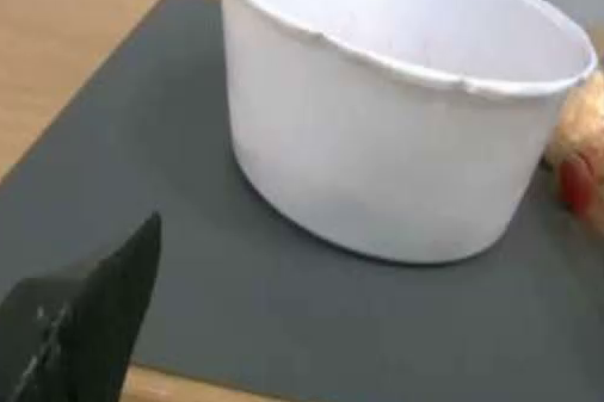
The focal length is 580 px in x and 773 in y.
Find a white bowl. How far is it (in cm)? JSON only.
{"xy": [399, 78], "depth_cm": 25.3}
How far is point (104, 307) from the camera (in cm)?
10.1
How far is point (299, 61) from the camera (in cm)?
27.0
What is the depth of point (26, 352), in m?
0.08
